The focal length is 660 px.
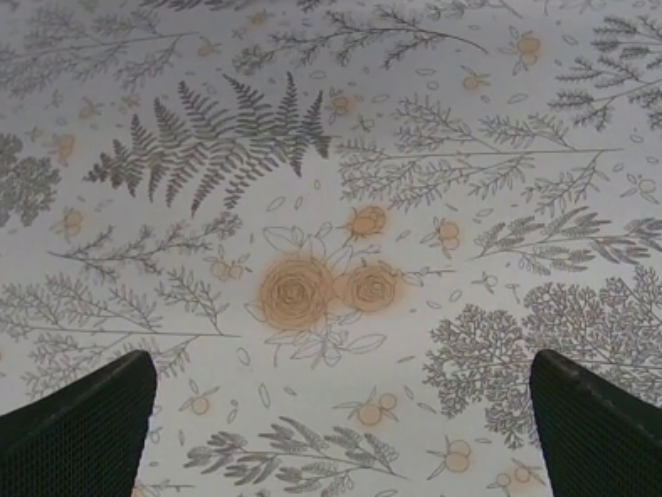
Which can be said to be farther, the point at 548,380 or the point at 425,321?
the point at 425,321

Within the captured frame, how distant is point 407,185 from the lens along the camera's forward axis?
1.221 feet

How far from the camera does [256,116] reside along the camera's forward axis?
41.3cm

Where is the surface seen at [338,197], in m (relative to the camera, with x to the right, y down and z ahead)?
(0.004, -0.029, 0.378)

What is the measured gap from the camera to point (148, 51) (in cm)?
45.5

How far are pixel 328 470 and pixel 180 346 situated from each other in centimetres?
10.6

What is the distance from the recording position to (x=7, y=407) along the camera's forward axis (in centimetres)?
36.3

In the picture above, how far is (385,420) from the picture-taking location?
320 mm

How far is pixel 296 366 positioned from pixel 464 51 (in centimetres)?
21.5

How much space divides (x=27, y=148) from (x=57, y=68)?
0.07 metres

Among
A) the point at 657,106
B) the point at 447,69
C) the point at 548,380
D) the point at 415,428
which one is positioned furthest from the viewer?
the point at 447,69

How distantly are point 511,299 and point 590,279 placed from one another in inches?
1.60

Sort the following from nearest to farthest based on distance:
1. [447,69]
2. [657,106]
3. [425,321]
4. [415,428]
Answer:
[415,428], [425,321], [657,106], [447,69]

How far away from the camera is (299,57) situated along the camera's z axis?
16.77 inches

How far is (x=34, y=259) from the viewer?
401mm

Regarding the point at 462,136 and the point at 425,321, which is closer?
the point at 425,321

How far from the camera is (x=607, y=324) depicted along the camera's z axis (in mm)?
317

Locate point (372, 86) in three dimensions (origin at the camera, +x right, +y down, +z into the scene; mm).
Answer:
(25, -98, 405)

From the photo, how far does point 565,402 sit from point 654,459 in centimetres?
3.7

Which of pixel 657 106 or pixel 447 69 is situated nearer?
pixel 657 106

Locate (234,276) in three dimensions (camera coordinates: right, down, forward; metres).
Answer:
(-0.054, 0.016, 0.369)

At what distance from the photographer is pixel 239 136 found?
16.11 inches

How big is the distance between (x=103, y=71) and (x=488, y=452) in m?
0.35
